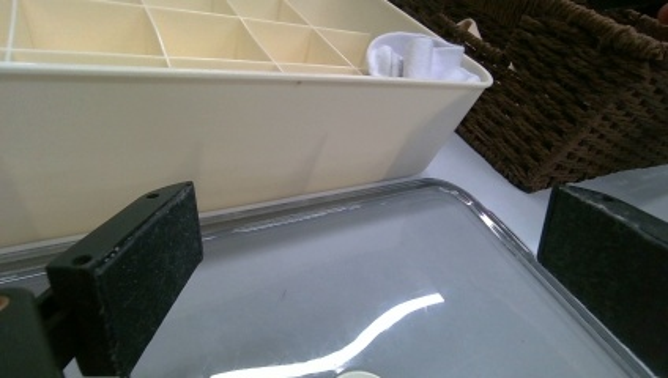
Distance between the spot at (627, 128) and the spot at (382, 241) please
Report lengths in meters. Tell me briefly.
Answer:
Around 0.245 m, point to point.
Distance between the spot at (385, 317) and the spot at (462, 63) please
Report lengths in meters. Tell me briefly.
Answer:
Around 0.168 m, point to point.
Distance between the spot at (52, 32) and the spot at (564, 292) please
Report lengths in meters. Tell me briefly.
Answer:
Around 0.321 m, point to point.
